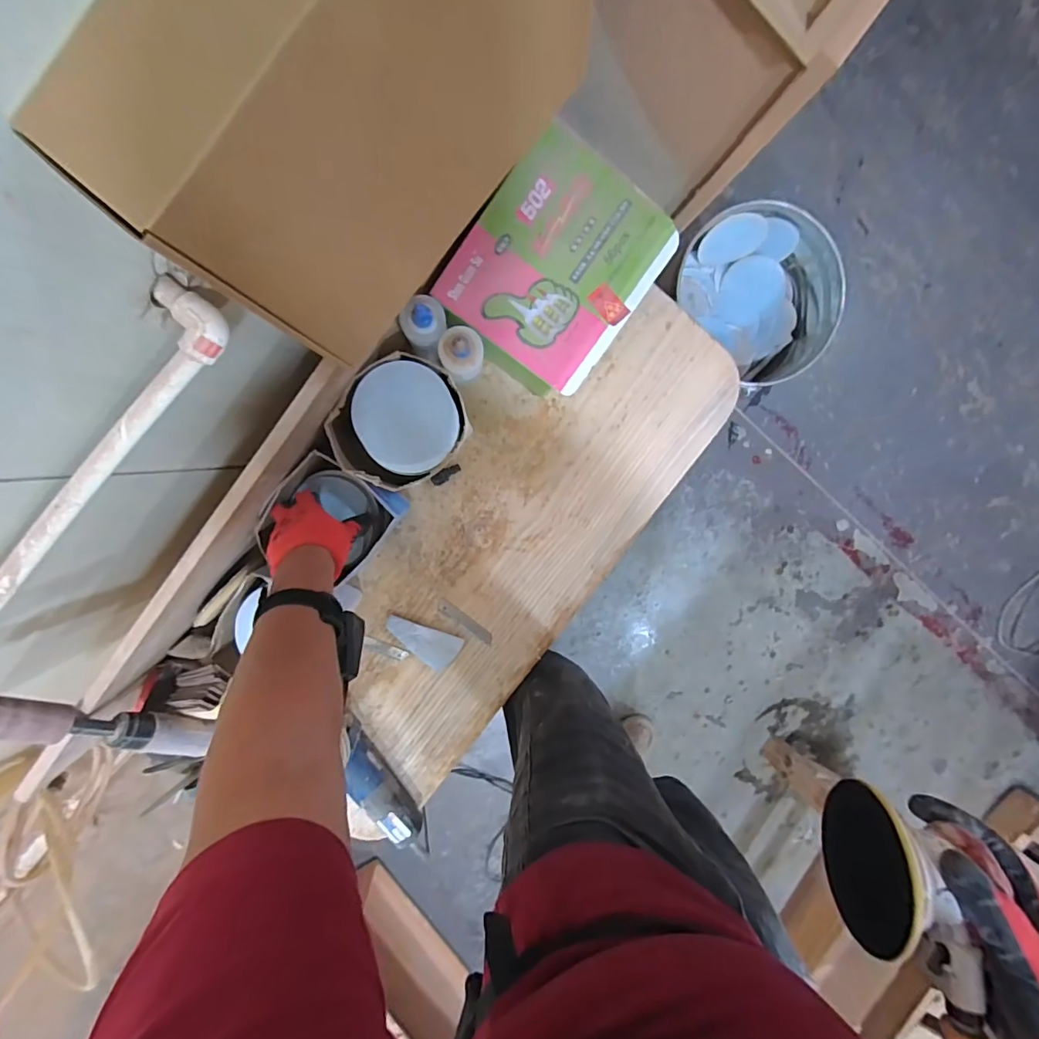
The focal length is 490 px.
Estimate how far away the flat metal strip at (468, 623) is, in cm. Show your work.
Edge pixels: (439, 604), (492, 641)
True size ≈ 9.9 cm
Size in the image = √((492 − 439)² + (641 − 604)²) = 65 px
Depth = focal length × true size / size in the image = 490 × 9.9 / 65 = 74.6 cm
